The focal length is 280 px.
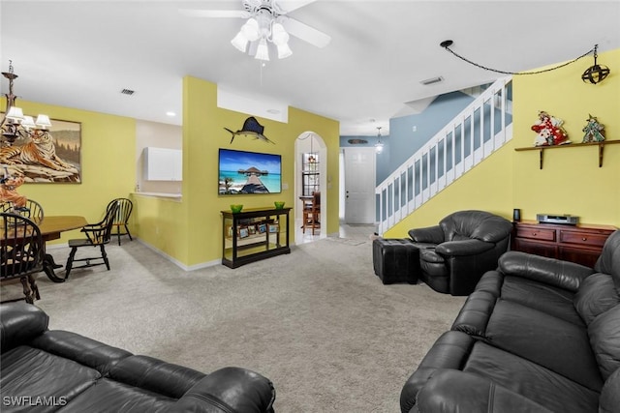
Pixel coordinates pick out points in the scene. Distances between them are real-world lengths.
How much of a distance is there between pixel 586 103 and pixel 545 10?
140 centimetres

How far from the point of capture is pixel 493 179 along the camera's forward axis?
3.83 metres

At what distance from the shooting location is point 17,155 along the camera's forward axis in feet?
16.0

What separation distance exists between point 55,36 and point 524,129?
5.54 meters

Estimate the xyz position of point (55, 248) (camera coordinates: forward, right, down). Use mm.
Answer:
(5250, -4844, 793)

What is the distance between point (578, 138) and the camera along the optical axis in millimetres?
3236

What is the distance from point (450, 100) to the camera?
5.15 meters

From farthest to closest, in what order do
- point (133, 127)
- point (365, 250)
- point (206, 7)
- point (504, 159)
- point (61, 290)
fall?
point (133, 127), point (365, 250), point (504, 159), point (61, 290), point (206, 7)

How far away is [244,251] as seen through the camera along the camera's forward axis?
14.6ft

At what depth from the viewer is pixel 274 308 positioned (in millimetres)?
2736

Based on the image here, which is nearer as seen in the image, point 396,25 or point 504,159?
point 396,25

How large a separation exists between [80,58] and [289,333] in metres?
4.06

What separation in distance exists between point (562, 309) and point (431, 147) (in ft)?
10.6

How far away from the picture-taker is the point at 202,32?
2.80 metres

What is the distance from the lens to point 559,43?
3.01m

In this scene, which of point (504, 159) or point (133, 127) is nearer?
point (504, 159)

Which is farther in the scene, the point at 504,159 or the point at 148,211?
the point at 148,211

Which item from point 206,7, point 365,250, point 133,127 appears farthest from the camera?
point 133,127

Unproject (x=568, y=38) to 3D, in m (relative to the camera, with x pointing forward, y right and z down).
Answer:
(2.91, 2.72, -1.78)

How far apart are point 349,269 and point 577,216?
2813 mm

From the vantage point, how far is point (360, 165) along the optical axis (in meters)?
8.62

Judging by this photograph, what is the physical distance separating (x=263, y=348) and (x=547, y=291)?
6.96ft

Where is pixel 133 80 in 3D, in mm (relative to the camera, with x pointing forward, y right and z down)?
(4086, -2621, -1867)
